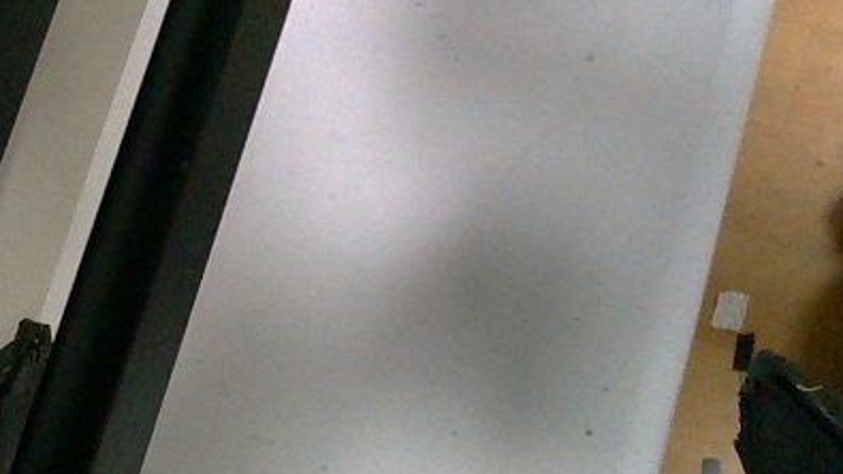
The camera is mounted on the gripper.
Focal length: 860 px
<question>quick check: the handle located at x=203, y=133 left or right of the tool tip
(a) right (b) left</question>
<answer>b</answer>
